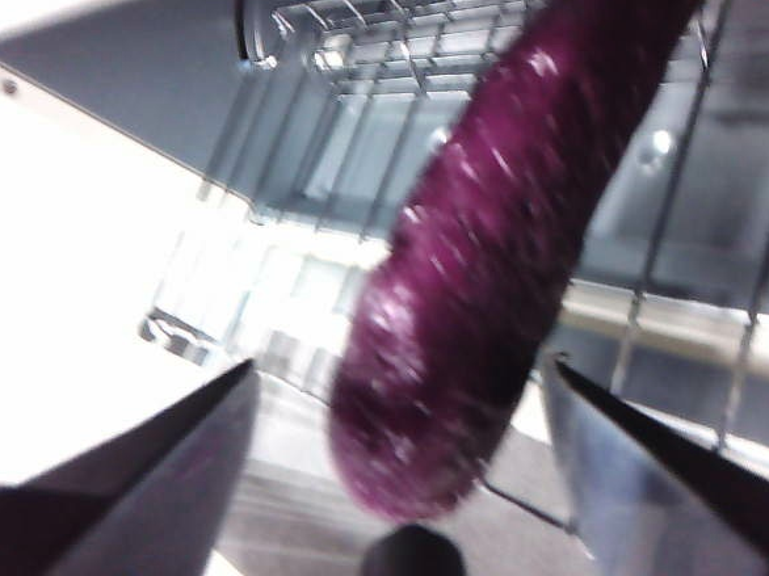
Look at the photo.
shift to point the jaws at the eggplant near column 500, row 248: Right 1.8 centimetres, then up 3.4 centimetres
